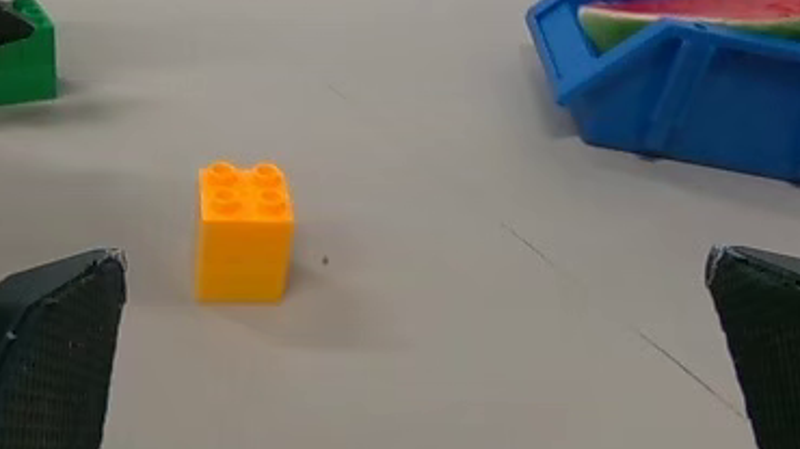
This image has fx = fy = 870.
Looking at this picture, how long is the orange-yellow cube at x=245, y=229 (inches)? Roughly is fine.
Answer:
roughly 2 inches
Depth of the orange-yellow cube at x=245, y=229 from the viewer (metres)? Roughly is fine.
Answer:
roughly 0.28 metres
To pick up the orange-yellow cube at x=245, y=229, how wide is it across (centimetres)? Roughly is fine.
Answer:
roughly 3 centimetres
